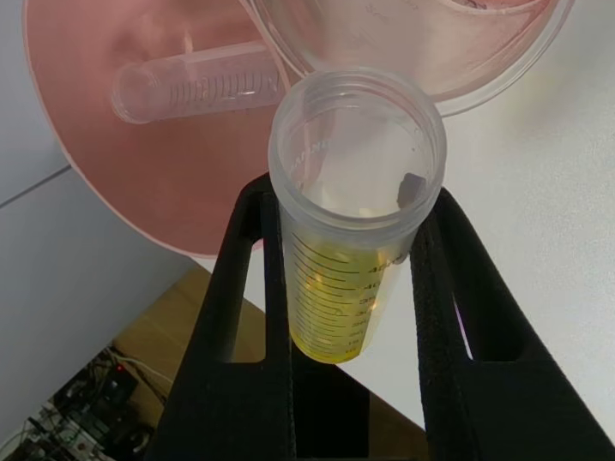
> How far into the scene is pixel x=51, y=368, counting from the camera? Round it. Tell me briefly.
About 0.63 m.
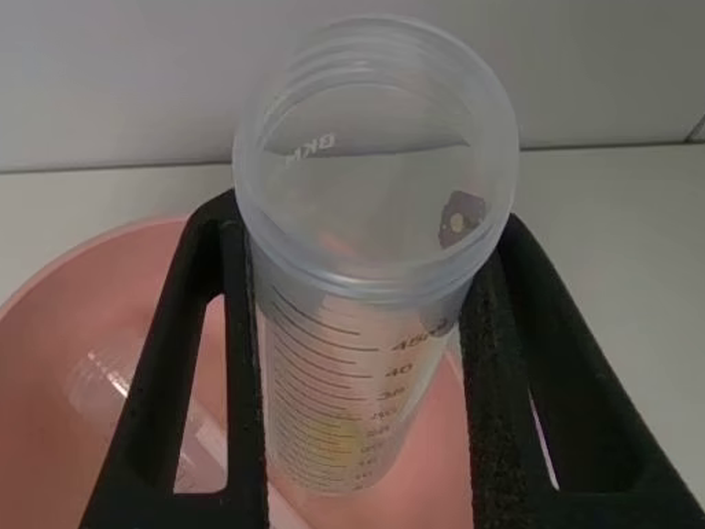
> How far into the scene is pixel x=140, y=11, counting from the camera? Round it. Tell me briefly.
About 0.28 m.
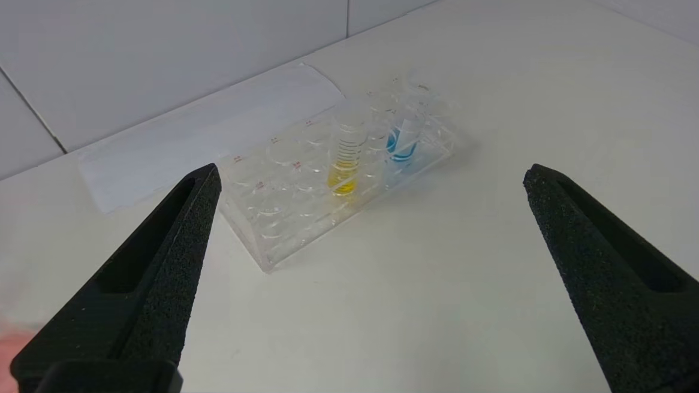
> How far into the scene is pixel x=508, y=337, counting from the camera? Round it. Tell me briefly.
About 0.32 m.
